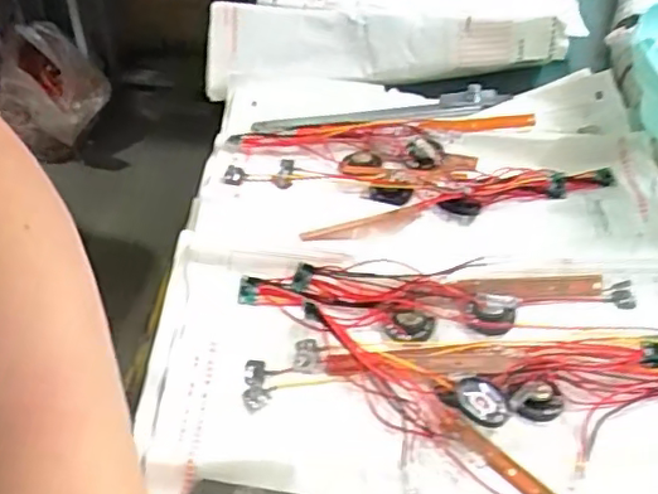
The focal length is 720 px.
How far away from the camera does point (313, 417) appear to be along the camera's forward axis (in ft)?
1.176

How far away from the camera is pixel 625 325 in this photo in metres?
0.387

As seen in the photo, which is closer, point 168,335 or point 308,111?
point 168,335

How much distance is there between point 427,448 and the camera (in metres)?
0.344

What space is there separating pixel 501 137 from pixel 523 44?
0.116 metres

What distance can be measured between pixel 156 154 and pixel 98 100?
16.8 centimetres

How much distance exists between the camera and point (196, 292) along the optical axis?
398mm

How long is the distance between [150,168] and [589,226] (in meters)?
1.316

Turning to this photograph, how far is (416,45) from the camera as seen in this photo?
1.848 feet

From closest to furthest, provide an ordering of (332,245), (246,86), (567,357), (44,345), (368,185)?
(44,345)
(567,357)
(332,245)
(368,185)
(246,86)

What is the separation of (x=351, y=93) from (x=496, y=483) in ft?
1.095

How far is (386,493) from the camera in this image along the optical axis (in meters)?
0.329

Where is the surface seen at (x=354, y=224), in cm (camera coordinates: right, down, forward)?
(1.5, -1.3, 42.7)

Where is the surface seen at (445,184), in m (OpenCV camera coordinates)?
(0.071, -0.038, 0.439)

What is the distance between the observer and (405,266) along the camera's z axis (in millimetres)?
402

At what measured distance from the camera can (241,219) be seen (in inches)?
16.74

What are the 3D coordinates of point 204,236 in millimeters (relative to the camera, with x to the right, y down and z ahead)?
(-72, -6, 418)

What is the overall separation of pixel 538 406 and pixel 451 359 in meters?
0.048

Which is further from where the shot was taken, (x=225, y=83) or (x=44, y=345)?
(x=225, y=83)

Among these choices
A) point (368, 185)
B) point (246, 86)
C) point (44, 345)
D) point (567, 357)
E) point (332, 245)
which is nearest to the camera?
point (44, 345)

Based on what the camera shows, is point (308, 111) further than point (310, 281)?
Yes

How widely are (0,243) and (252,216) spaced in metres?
0.199

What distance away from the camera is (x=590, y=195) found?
45.1cm
